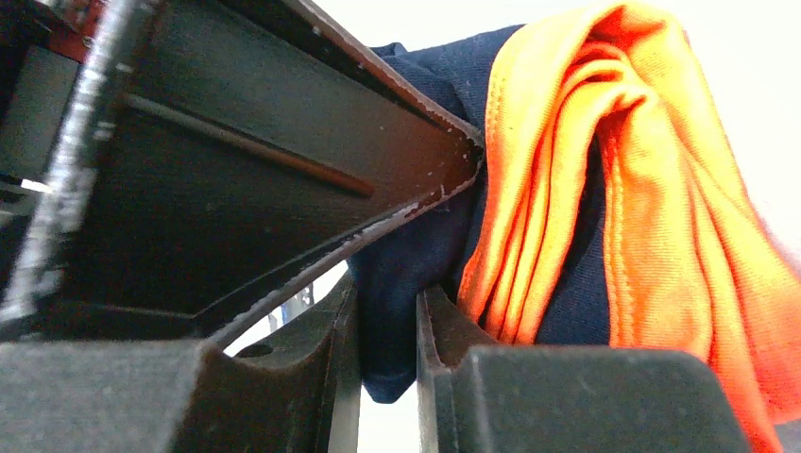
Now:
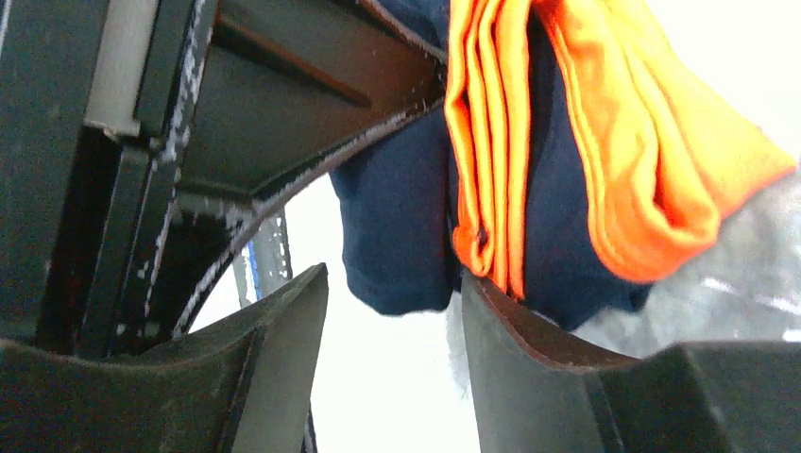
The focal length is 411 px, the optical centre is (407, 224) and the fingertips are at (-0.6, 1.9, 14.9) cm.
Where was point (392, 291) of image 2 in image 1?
[388, 381]
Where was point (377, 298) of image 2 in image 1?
[376, 389]
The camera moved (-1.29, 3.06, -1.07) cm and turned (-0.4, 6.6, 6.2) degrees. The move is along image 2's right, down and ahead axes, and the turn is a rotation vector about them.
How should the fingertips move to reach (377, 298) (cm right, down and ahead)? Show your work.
Same point in image 1: (376, 389)
Lens distortion: small
Without the rotation = (376, 389) rotated by (0.4, -6.6, -6.2) degrees = (346, 393)
Disparity in y = 393 - 298 = 95 px
Pixels from centre = 393 - 224 = 169 px
Depth = (focal length * move down - pixels from centre * move ahead) / disparity = (411 * 3.06 - 169 * (-1.07)) / 95 = (1257.66 - (-180.83)) / 95 = 1438.49 / 95 = 15.1 cm
Right of the camera = (x - centre x) * depth / focal length = (377 - 407) * 15.1 / 411 = -1.1 cm
Down from the camera = (y - centre y) * depth / focal length = (298 - 224) * 15.1 / 411 = 2.7 cm
Offset = (right, down, depth) - fingertips = (-1.1, 2.7, 15.1) - (-0.6, 1.9, 14.9) = (-0.5, 0.8, 0.2) cm
Between the fingers? yes
